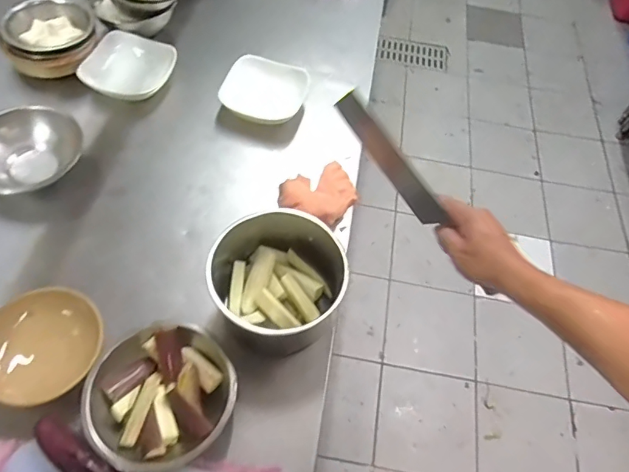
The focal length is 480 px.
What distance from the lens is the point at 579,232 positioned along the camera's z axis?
179.2 cm

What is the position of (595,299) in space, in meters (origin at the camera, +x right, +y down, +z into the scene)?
(0.296, 0.067, 0.501)

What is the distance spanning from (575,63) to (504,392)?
1.755 metres

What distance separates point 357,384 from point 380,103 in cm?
121.4

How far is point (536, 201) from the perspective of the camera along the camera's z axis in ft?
6.045

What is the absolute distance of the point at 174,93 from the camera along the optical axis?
90.1 centimetres

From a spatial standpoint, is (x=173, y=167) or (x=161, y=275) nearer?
(x=161, y=275)

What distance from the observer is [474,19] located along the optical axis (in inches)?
99.22

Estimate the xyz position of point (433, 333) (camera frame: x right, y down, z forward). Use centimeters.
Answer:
(38.6, 31.5, 154.2)

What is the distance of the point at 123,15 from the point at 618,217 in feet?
6.040

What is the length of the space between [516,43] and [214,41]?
1.997 m

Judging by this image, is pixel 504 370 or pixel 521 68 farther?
pixel 521 68

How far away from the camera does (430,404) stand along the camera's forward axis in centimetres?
142.9

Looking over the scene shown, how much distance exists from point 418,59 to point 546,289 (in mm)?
2004

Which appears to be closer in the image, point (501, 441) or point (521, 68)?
point (501, 441)

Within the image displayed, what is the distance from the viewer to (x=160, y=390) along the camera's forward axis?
1.922 ft

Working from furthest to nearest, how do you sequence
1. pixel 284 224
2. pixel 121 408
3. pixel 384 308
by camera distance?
pixel 384 308
pixel 284 224
pixel 121 408

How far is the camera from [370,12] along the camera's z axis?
3.722ft

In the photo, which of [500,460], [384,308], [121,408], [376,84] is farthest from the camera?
[376,84]

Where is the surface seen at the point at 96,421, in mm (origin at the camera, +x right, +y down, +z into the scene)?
(-258, 220, 561)

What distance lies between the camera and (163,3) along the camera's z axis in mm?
927

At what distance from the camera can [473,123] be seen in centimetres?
210.9

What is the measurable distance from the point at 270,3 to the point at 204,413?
91.7cm
